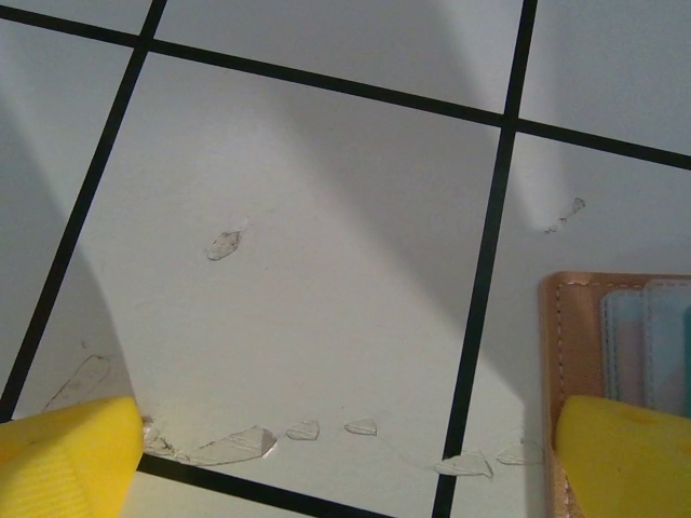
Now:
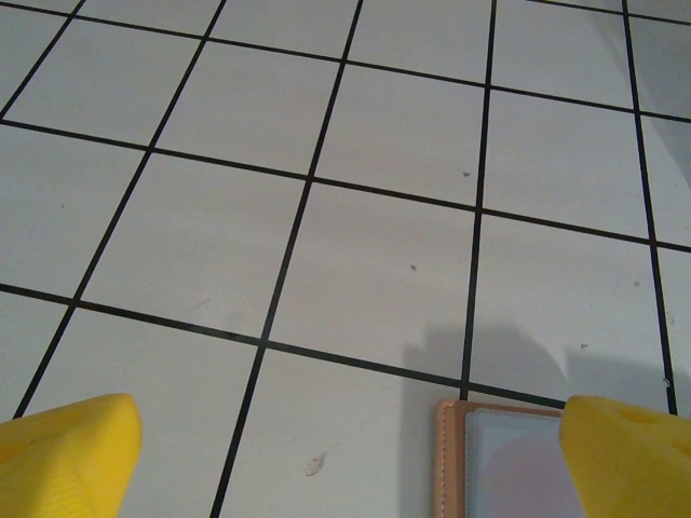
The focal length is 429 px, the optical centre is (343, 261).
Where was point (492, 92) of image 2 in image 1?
out of view
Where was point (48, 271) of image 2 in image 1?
out of view
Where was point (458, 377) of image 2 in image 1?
[499, 109]
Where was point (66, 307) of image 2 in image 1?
out of view
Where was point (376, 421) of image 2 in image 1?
[341, 175]
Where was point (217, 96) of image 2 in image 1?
out of view
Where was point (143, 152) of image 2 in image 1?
out of view
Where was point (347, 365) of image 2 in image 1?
[294, 82]
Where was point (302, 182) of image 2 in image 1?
out of view
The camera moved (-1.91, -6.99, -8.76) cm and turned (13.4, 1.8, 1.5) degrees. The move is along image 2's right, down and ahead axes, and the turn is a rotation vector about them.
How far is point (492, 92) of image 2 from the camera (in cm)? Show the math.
Same point in image 1: out of view, so can't triangulate
Estimated depth ~ 28.5 cm
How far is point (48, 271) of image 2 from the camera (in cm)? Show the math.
Same point in image 1: out of view, so can't triangulate
Estimated depth ~ 22.3 cm
